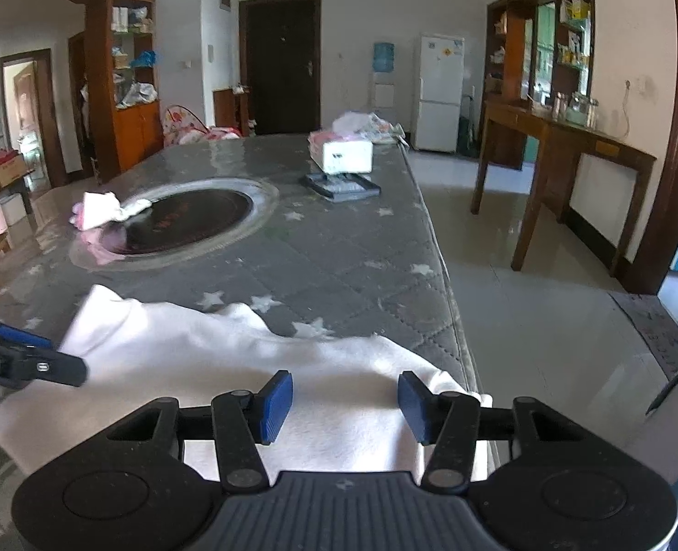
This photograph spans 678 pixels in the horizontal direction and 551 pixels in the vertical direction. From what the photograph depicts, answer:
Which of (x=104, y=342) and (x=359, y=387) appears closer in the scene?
(x=359, y=387)

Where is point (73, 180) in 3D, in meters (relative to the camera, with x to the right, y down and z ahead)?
(-3.546, -1.338, 3.421)

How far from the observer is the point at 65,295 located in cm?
27.8

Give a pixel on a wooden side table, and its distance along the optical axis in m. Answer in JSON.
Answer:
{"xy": [561, 161], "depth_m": 2.112}

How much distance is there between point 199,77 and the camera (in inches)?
117.77

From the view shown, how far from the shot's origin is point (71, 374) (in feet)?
0.488

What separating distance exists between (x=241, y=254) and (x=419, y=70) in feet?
12.555

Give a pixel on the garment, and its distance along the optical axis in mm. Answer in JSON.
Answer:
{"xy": [234, 367], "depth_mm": 180}

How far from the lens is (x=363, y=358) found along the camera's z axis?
179 mm

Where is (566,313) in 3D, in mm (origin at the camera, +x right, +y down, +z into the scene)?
(1044, 159, 1307)

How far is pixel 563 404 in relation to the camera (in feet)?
2.994

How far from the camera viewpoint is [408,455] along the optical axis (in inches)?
4.95

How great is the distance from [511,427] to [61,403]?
229 millimetres

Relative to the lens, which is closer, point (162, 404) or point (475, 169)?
point (162, 404)

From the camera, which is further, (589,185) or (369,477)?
(589,185)

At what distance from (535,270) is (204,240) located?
172.0 centimetres

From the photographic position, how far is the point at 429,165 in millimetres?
3192

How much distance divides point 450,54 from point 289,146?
342.1cm

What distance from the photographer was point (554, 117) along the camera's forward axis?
1.449 metres
